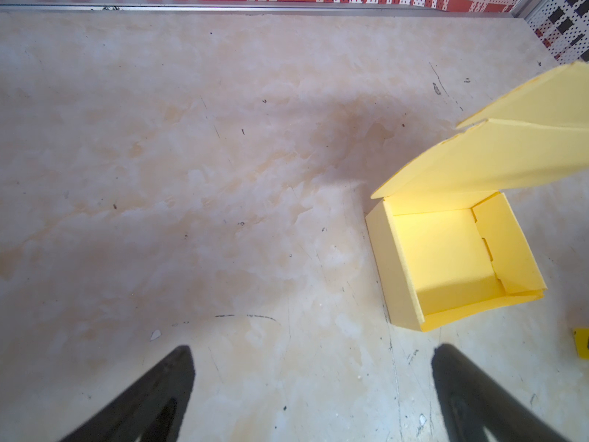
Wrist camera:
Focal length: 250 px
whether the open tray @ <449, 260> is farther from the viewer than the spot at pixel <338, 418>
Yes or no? yes
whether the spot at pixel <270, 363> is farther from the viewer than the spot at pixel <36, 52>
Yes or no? no
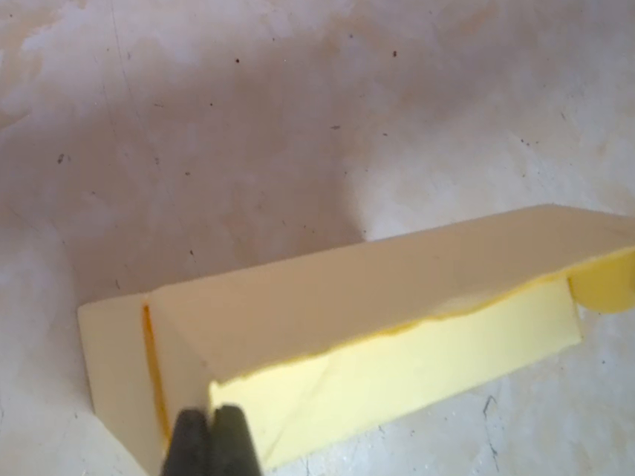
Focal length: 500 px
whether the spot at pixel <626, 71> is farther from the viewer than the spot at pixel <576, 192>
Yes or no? yes
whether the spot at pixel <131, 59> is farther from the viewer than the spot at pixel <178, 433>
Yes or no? yes
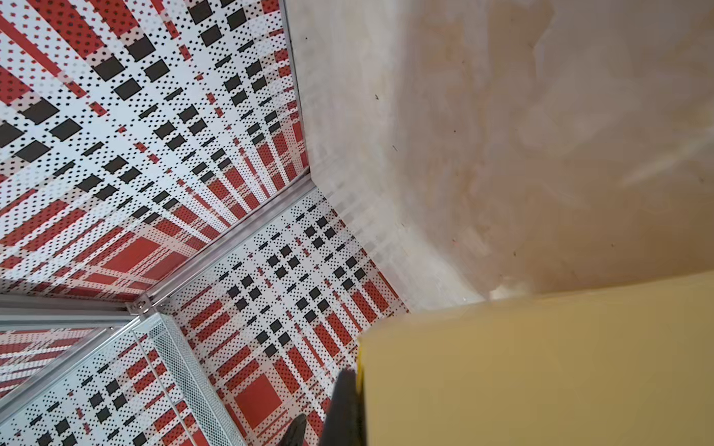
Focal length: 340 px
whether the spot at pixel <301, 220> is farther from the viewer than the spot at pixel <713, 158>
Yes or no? yes
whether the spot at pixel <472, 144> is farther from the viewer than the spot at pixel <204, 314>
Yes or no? no
